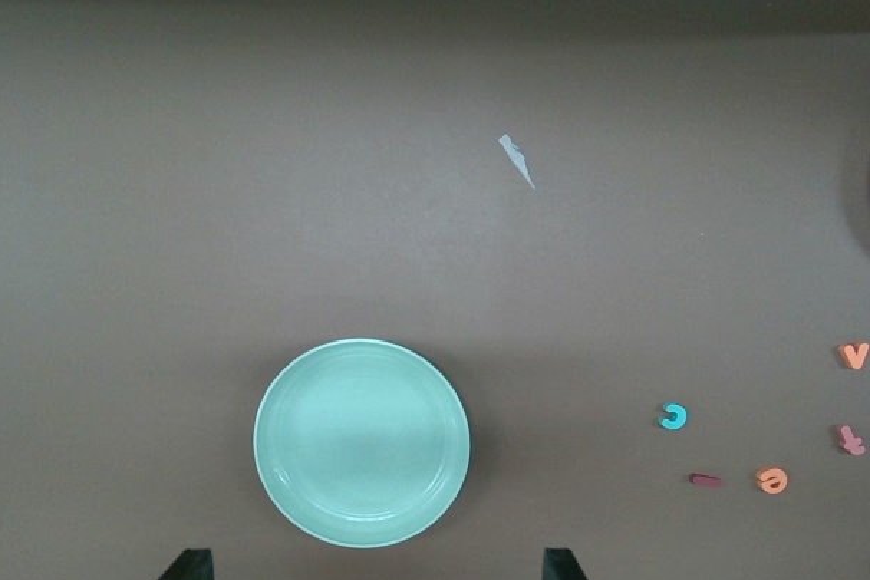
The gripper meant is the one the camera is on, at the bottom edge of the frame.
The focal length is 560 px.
**find the forward offset of the green plate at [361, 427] from the fingertips along the tool axis
Report lengths in millimeters. Return JSON.**
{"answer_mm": 359}

**How much left-right adjustment before the fingers are lined up with the green plate? Report lengths in millimeters. Return JSON. Use signs: + is right.**
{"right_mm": -41}

